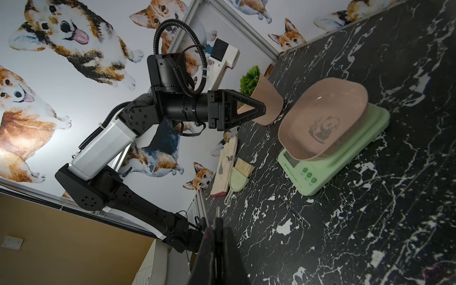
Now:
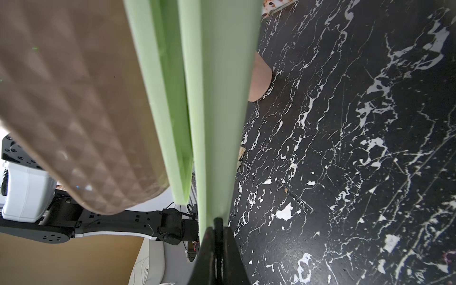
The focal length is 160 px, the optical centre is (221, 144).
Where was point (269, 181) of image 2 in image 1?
[273, 197]
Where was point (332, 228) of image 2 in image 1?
[325, 243]
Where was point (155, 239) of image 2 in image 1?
[164, 238]
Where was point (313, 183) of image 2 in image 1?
[312, 201]
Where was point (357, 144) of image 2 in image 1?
[352, 167]
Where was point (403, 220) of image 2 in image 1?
[388, 237]
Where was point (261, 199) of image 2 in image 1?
[264, 215]
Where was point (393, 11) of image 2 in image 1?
[386, 57]
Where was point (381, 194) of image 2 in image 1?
[370, 213]
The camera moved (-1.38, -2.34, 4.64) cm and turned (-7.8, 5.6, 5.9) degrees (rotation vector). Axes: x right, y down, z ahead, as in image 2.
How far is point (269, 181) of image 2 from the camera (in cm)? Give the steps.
Match in image 1: (273, 197)
Lens distortion: small
Without the rotation = (273, 197) rotated by (7.8, -5.6, -5.9) degrees = (259, 168)
Disparity in y = 168 − 181 = -13 px
Pixels from centre = 168 − 144 = 24 px
Depth = (focal length × move down − pixels from centre × move ahead) / disparity = (160 × (-2.34) − 24 × 4.64) / (-13) = (-374.4 − 111.36) / (-13) = -485.76 / (-13) = 37.4 cm
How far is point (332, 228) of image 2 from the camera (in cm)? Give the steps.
Match in image 1: (325, 243)
Lens distortion: small, but non-square pixels can throw off triangulation
Depth by eye ≈ 23.9 cm
